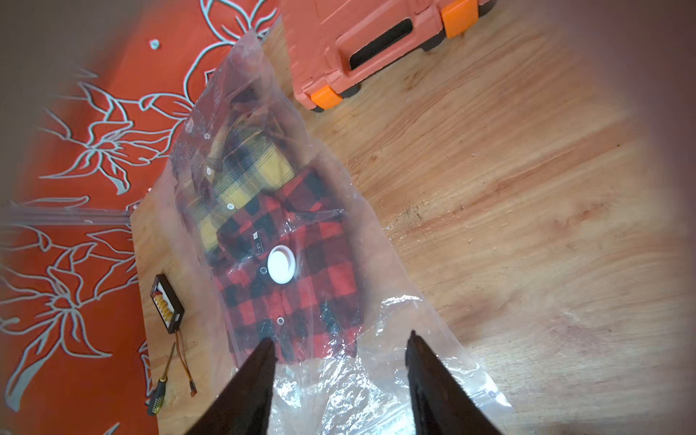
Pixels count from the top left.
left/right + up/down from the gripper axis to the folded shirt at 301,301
left: 0.060 metres, down: 0.179 metres
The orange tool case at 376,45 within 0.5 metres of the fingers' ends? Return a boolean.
true
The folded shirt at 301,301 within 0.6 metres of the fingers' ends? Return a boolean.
true
